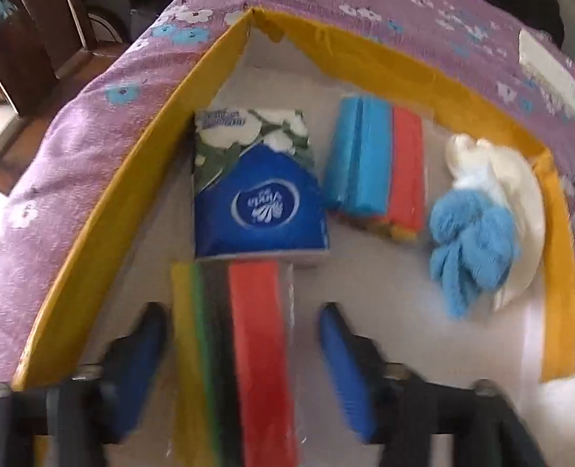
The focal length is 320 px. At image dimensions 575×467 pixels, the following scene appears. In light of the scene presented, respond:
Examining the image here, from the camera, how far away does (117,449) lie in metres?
0.094

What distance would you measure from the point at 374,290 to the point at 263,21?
16.4 centimetres

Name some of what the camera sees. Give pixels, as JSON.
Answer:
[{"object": "tray", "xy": [556, 240]}]

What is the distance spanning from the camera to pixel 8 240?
11.3 cm

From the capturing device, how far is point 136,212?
0.122 metres

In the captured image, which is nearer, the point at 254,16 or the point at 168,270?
the point at 168,270

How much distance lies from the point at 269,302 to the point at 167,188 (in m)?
0.071

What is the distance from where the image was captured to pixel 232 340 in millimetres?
106

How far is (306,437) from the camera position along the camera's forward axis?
0.378 feet

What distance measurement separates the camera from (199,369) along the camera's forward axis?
0.101 m

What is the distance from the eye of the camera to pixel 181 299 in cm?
10.9

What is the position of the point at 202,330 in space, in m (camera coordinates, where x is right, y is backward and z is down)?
(-0.029, -0.106, 0.034)

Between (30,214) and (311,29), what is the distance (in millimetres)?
188

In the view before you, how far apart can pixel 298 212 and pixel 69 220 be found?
0.102 meters

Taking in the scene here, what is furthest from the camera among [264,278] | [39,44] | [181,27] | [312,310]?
[39,44]

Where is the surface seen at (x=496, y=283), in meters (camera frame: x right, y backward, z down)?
(0.098, -0.126, 0.023)

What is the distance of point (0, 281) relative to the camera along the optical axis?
0.104m

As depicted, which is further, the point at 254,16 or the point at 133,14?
the point at 133,14
